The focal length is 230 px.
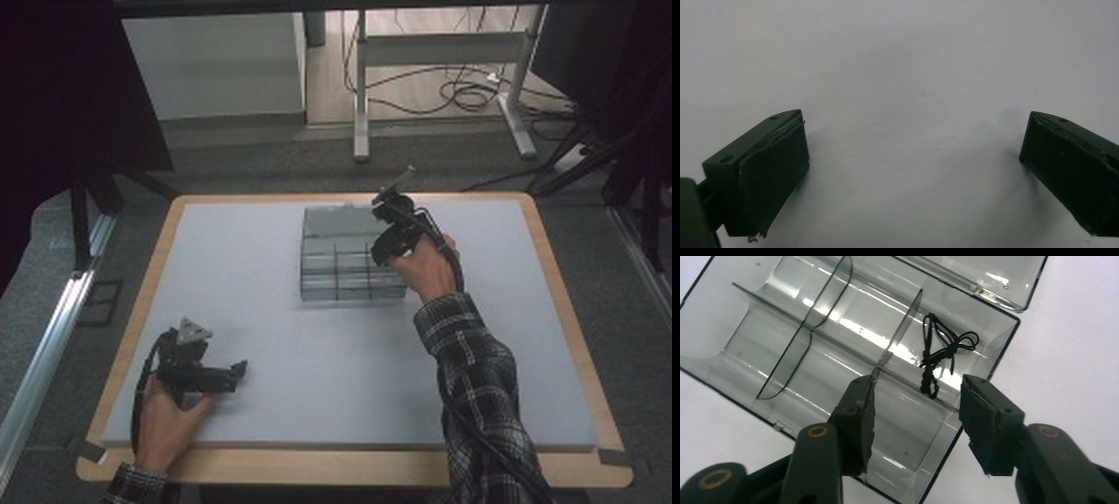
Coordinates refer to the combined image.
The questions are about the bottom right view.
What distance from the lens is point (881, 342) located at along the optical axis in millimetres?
170

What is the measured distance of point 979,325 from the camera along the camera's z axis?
0.161m

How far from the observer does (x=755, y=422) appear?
171 mm

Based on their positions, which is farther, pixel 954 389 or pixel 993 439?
pixel 954 389

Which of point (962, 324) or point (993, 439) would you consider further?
point (962, 324)

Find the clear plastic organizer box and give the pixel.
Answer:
(835, 349)

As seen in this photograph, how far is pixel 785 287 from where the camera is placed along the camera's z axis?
0.587 feet

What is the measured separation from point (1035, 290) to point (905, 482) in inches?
6.91

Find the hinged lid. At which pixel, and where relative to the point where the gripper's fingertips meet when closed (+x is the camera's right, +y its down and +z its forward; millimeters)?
(985, 275), offset (56, -85, 56)

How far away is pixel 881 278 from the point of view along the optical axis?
173 millimetres

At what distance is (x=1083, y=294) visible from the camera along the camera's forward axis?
6.69 inches

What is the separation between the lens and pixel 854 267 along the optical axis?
0.569ft

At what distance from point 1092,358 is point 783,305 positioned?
9.38 inches

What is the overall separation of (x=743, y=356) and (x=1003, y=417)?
0.189 m

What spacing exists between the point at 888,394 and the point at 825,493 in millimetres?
120

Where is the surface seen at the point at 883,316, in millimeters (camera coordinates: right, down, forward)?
(-12, -48, 172)

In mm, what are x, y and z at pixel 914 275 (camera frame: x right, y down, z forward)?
(12, -79, 170)

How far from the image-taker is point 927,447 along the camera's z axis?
0.163 metres
